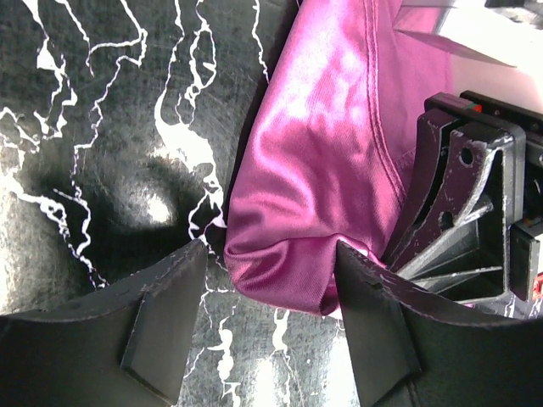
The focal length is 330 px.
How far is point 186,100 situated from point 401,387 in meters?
0.12

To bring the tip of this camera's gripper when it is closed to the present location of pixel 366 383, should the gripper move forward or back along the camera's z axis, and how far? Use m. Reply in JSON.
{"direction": "back", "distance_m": 0.049}

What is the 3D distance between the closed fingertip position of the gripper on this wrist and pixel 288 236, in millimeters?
16

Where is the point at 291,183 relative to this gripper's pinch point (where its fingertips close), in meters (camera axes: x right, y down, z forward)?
(0.011, -0.030, 0.009)

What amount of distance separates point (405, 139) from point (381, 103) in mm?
32

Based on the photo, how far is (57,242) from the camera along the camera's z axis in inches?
4.85

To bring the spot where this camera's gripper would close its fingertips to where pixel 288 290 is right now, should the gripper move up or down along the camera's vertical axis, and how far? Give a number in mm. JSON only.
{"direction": "down", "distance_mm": 19}

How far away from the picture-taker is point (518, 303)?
1.123 ft

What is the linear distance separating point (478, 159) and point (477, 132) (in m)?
0.01

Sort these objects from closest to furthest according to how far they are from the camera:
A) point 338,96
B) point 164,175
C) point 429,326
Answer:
point 429,326
point 164,175
point 338,96

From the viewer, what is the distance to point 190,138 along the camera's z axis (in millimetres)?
141

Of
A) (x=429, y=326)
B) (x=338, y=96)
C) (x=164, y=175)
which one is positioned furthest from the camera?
(x=338, y=96)

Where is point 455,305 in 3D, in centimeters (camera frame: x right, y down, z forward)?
(4.5, 2.4, 8.1)

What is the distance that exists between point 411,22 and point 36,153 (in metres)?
0.15

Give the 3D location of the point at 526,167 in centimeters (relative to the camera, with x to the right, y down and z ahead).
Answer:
(11.1, -1.7, 14.3)

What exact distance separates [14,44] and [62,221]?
0.06 m

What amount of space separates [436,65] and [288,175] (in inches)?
5.32

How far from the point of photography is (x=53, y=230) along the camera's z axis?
4.80 inches

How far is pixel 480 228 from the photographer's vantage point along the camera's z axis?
16.7cm

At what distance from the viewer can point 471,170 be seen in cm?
13.9

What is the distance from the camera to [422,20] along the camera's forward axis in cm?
12.6

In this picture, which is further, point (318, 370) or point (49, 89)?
point (318, 370)

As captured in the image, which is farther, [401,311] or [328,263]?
[328,263]

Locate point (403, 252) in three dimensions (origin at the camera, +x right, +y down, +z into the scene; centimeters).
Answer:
(7.0, 2.5, 17.7)

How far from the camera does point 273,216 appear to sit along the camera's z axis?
0.512 feet

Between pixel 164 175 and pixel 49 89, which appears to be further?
pixel 164 175

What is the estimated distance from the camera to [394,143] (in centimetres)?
20.3
